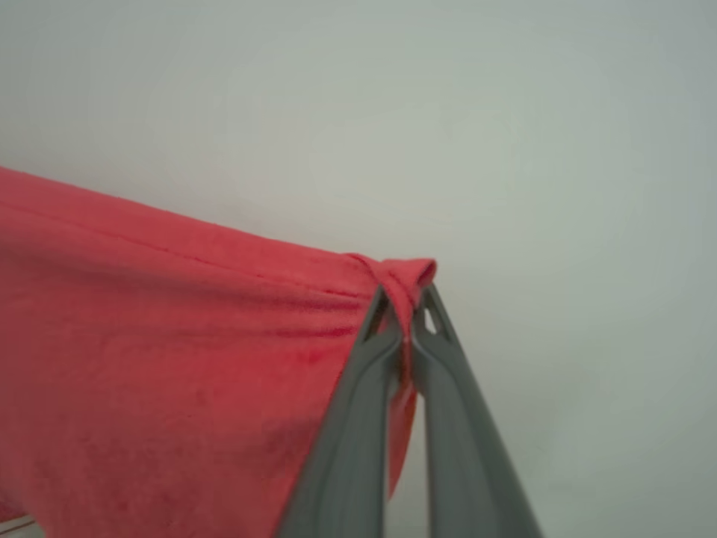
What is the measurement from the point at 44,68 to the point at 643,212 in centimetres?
35.0

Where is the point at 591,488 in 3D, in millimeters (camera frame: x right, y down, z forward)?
(185, 176, 268)

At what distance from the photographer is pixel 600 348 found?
0.221m

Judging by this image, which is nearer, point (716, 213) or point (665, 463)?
point (716, 213)

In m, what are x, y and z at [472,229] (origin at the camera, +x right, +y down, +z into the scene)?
(0.066, -0.023, 0.207)

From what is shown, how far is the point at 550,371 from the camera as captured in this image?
23.4cm

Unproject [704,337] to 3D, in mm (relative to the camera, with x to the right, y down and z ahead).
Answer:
(222, 44, 206)

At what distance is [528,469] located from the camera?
27.1cm

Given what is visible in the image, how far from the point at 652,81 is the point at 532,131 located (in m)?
0.063

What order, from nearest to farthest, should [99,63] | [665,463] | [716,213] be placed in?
1. [716,213]
2. [99,63]
3. [665,463]

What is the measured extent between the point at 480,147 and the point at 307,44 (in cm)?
10.4

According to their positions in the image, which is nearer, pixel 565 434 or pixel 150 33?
pixel 150 33

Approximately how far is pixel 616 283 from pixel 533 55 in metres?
0.139

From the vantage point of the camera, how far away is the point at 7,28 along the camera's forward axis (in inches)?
8.68

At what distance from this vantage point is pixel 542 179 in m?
0.190

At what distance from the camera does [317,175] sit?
0.696 ft

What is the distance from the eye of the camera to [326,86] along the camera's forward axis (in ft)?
0.639

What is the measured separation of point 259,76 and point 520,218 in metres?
0.162

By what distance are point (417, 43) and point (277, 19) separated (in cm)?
7.2

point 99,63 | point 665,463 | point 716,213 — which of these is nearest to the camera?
point 716,213

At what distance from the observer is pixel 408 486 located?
11.92 inches

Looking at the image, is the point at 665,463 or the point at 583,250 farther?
the point at 665,463

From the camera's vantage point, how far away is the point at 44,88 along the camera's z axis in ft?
0.732
